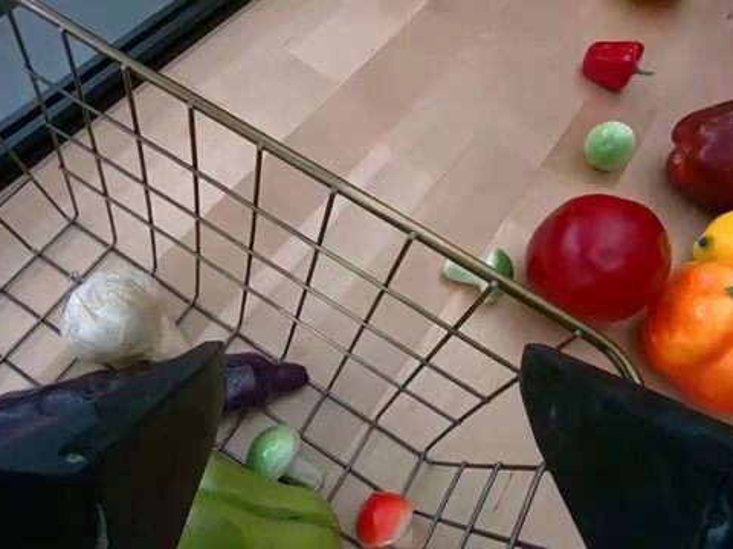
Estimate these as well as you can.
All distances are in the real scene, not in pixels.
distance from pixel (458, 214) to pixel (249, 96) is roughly 15.7 centimetres
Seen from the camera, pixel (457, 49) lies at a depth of 37.2 centimetres.
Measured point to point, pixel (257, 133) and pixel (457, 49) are 26.5 centimetres apart.
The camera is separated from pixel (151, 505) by 7.0 centimetres.
